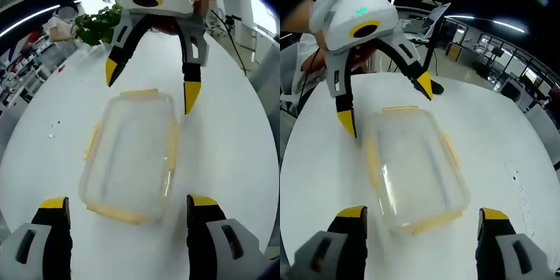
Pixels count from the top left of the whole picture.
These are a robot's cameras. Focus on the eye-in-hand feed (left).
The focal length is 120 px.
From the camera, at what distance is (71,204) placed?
195mm

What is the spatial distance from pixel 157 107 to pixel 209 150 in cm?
13.7

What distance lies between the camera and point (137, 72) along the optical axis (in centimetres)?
34.2

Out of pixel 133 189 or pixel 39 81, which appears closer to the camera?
pixel 133 189

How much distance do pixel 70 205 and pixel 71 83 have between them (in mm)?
498

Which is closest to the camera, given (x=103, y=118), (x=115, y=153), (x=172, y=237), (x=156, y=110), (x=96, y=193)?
(x=172, y=237)

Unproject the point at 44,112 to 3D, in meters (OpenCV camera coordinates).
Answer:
(-0.402, -0.118, 0.403)

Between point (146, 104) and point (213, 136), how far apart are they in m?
0.158

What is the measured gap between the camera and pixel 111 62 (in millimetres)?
155

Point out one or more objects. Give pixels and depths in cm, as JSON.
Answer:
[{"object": "white table", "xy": [229, 146], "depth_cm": 17.9}, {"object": "container", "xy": [131, 154], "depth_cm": 21.9}]

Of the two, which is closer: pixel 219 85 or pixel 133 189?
pixel 133 189

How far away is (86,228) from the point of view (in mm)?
166

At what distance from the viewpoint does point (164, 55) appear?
366 millimetres

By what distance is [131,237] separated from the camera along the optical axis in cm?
14.8

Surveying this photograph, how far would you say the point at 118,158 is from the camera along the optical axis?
221 millimetres

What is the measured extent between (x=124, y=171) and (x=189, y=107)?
0.475 feet

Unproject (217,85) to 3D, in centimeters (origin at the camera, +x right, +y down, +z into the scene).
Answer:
(20.0, -13.7, 24.8)

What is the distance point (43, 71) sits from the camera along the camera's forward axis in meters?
1.843
